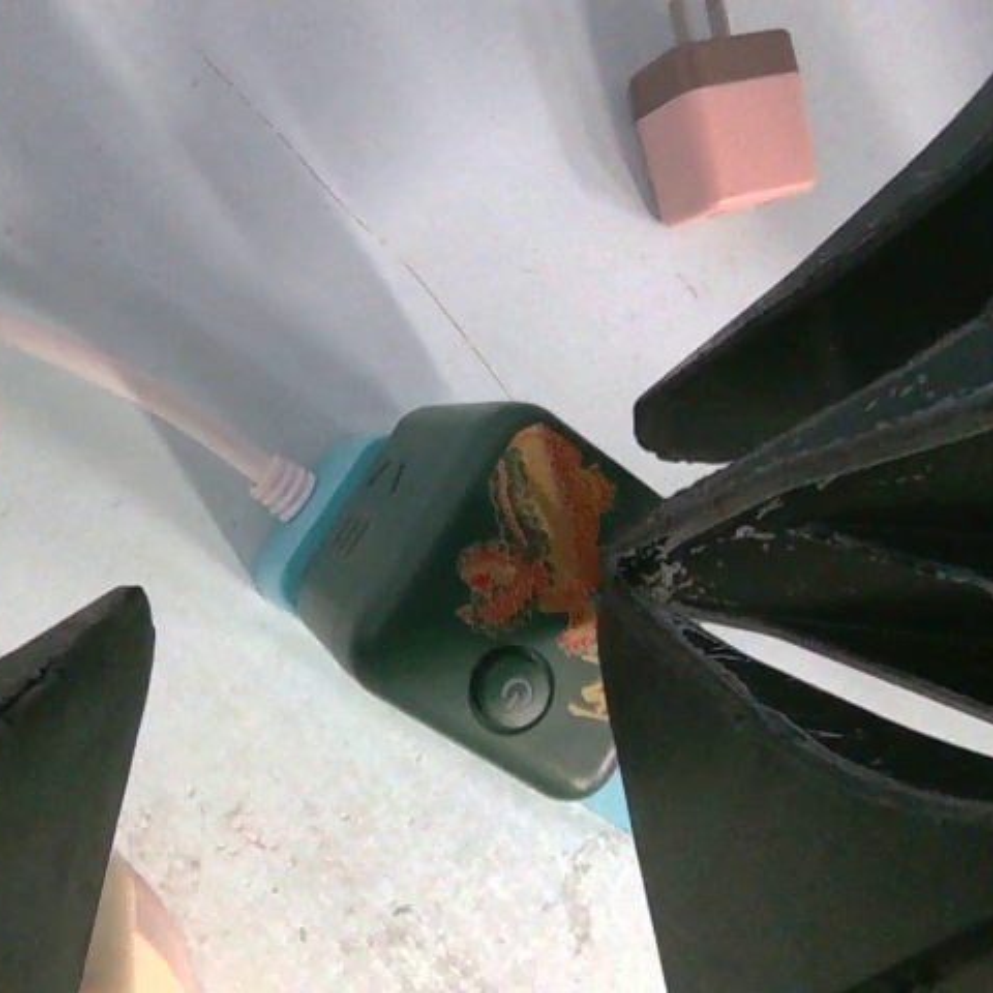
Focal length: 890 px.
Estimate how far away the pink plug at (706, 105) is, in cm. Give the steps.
True span ≈ 4.4 cm
Endpoints: (635, 120), (801, 86)
Span in pixels = √((801 − 635)² + (120 − 86)²) = 169 px
Depth = focal length × true span ÷ span in pixels = 890 × 4.4 ÷ 169 = 23.2 cm
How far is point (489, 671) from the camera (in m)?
0.149
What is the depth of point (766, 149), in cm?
24.0
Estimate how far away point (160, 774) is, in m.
0.220
